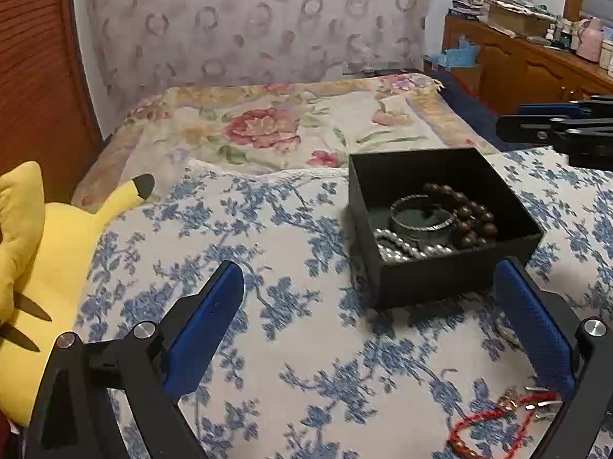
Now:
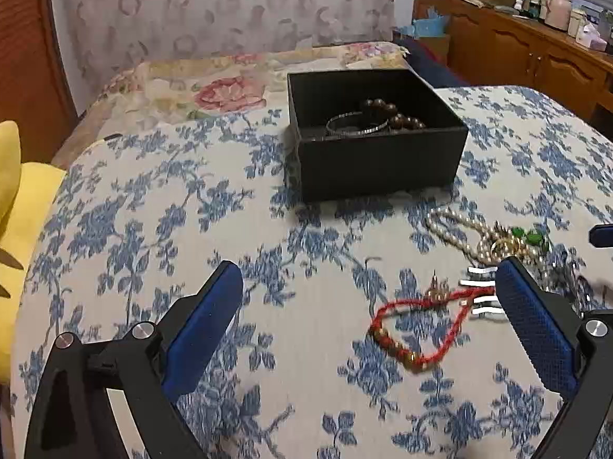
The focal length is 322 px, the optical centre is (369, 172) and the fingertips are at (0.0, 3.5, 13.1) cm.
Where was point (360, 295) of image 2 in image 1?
[437, 408]
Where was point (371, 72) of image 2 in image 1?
[435, 152]
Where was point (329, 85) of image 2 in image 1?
[394, 168]
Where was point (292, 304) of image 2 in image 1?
[374, 421]
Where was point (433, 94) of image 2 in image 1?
[496, 176]
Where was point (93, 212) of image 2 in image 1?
[137, 301]
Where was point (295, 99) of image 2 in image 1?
[362, 187]
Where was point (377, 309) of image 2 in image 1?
[455, 422]
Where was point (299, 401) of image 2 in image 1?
out of view
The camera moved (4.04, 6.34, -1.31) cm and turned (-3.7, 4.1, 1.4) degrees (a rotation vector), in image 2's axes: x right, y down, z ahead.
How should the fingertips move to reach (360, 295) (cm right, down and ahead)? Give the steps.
Same point in image 1: (437, 408)
Lens distortion: too large to triangulate
Depth ≈ 18.4 cm
Right of the camera ≈ -0.6 cm
Down from the camera ≈ 7.4 cm
From the fingertips = (right, down, depth) − fingertips = (-0.6, 7.4, 18.4) − (0.0, 3.5, 13.1) = (-0.6, 3.9, 5.3) cm
Is that point where the fingertips would close? no
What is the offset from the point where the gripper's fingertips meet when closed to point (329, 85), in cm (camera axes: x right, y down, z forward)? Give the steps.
Same point in image 1: (394, 168)
Lens distortion: small
Corrected for the turn = (394, 168) rotated by (3.7, -4.1, -1.4) degrees = (371, 147)
Disparity in y = 147 − 85 = 62 px
Pixels from centre = 147 − 172 = -25 px
Depth = (focal length × move down − pixels from centre × move ahead) ÷ disparity = (322 × 6.34 − (-25) × (-1.31)) ÷ 62 = (2041.48 − 32.75) ÷ 62 = 2008.73 ÷ 62 = 32.4 cm
Right of the camera ≈ -4.2 cm
Down from the camera ≈ -9.1 cm
From the fingertips = (right, down, depth) − fingertips = (-4.2, -9.1, 32.4) − (0.0, 3.5, 13.1) = (-4.2, -12.6, 19.3) cm
Is that point where the fingertips would close? no
